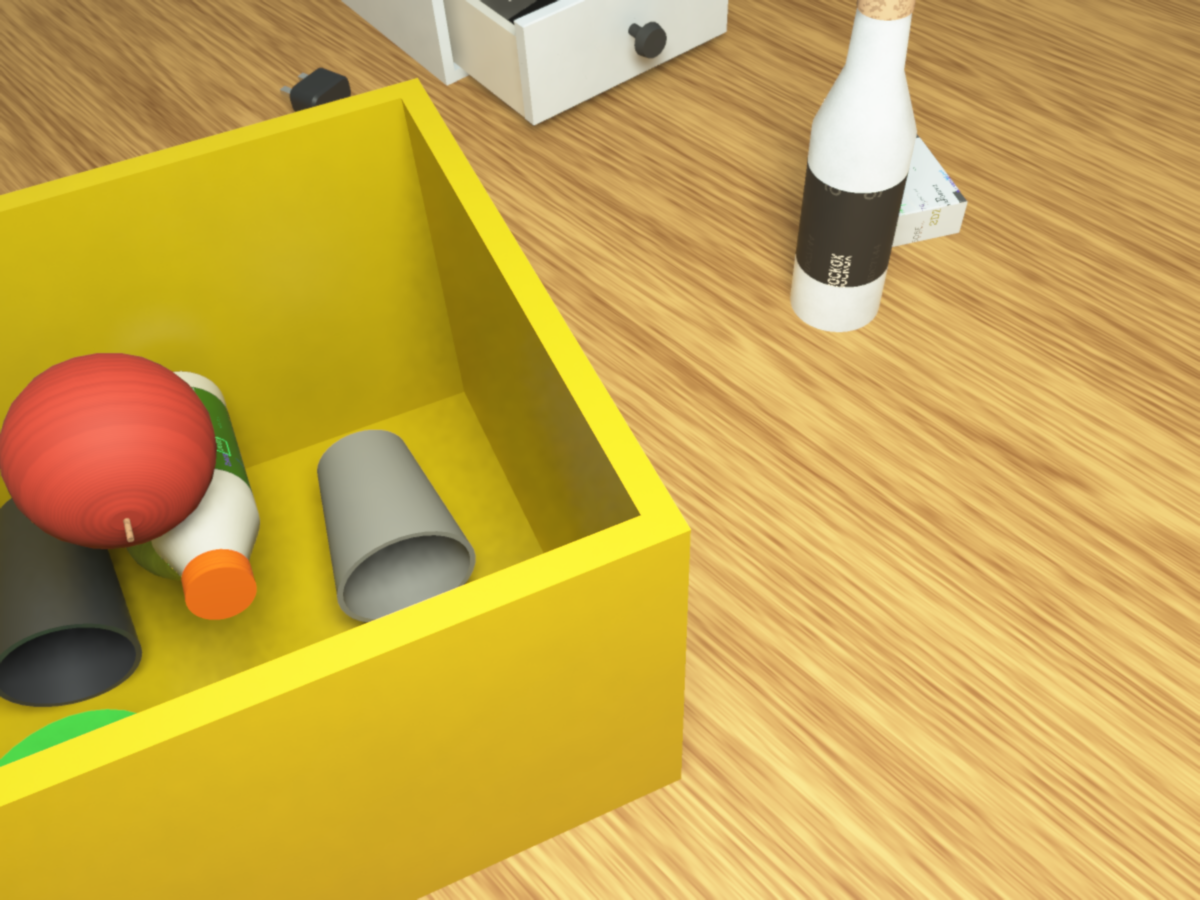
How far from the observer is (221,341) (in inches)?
23.27

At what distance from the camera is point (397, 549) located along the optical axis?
2.022 feet

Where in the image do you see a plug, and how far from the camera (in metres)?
(317, 89), 0.882 metres

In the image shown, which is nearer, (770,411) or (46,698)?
(46,698)

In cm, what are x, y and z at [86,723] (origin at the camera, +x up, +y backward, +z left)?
(-13.6, -54.1, 25.6)

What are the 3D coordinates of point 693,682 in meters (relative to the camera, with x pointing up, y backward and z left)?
(-0.122, -0.570, -0.049)

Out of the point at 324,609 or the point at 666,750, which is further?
the point at 324,609

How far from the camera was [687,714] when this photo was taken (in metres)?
0.559

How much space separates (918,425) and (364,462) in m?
0.335

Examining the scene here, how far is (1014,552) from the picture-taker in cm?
61.0

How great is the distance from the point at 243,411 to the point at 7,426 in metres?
0.204

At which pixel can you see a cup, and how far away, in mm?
(55, 601), 536 mm

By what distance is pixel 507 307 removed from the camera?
1.521 ft

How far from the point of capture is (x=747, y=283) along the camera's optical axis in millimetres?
755

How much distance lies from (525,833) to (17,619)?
0.269m

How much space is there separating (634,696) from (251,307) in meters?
0.302

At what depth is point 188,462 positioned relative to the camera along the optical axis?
446 millimetres

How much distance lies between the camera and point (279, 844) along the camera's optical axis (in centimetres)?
40.8

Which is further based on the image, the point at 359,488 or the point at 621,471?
the point at 359,488
